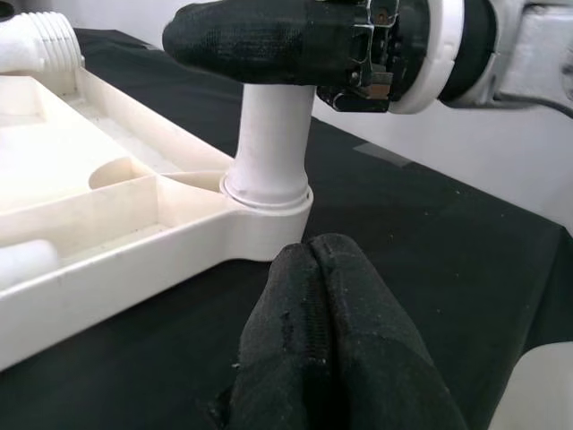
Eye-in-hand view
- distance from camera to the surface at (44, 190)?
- 23.1 cm from the camera.
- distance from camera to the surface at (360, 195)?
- 32.9 cm from the camera.
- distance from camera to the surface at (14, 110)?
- 32.4 cm from the camera.
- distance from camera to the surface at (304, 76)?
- 14.8 cm from the camera.
